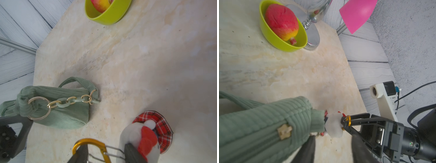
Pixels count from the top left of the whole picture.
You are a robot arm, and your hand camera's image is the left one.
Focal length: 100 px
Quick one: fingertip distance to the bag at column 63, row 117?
123 millimetres.
